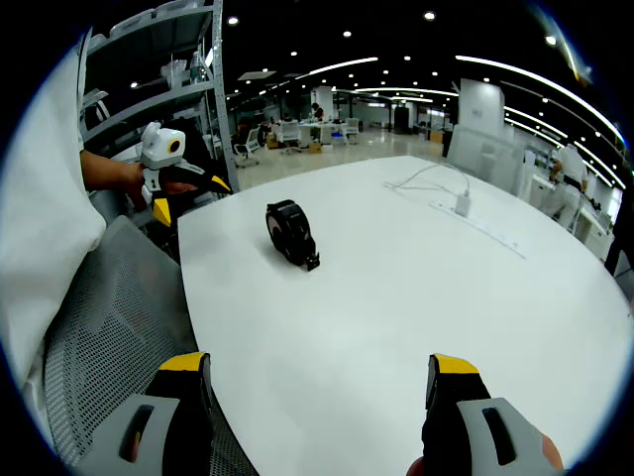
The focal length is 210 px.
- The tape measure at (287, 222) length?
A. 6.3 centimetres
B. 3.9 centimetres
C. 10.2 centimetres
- C
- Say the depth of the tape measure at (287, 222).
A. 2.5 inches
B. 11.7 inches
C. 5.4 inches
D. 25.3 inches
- B
